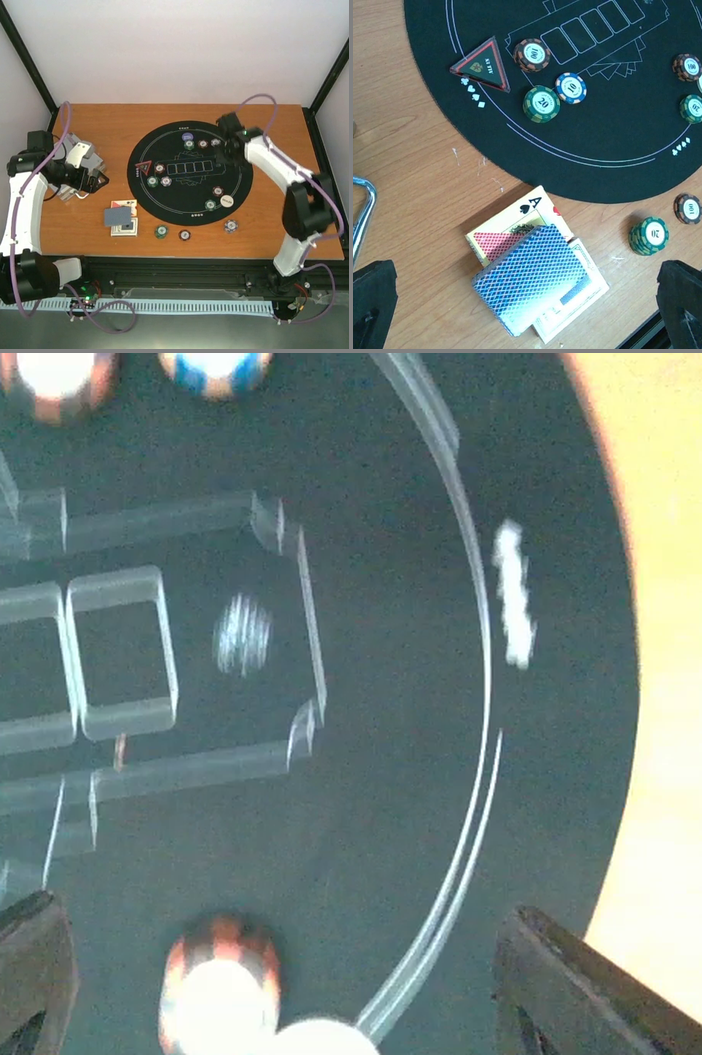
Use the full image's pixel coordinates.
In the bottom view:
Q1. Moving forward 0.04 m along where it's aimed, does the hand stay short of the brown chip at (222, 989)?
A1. Yes.

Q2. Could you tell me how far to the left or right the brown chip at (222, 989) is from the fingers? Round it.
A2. 0.02 m left.

